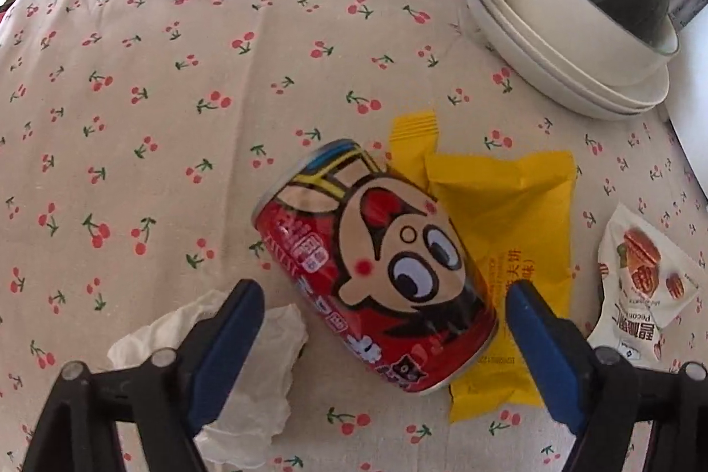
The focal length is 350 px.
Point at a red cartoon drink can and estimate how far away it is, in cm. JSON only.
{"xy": [371, 249], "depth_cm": 10.4}
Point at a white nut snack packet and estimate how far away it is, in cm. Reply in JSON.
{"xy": [651, 278], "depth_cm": 15.8}
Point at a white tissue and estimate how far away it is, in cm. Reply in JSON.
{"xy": [257, 409], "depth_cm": 10.3}
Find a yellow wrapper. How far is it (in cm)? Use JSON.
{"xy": [508, 211], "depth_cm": 14.7}
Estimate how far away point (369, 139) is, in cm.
16.8
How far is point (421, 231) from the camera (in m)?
0.108
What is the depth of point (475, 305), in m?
0.105
